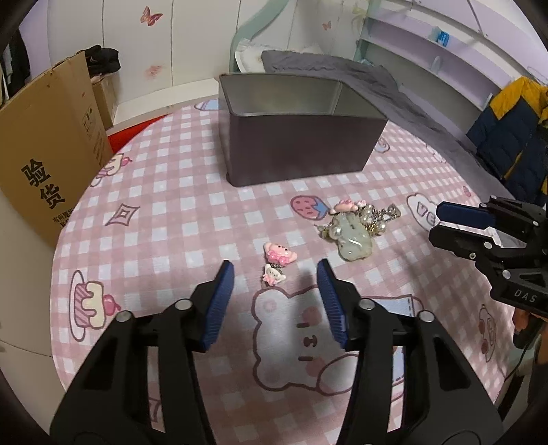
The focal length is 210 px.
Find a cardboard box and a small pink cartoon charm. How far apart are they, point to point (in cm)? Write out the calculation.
Cardboard box: at (111, 104), depth ~ 70.8 cm
Small pink cartoon charm: at (280, 255), depth ~ 13.5 cm
Offset in the image plane ~ 98.5 cm
Depth offset = 70.8 - 13.5 = 57.3 cm
Distance = sqrt(offset in the image plane**2 + depth offset**2) = sqrt(98.5**2 + 57.3**2) = 114.0 cm
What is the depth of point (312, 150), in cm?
16.6
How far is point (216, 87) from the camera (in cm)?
100.0
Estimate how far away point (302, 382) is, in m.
0.092
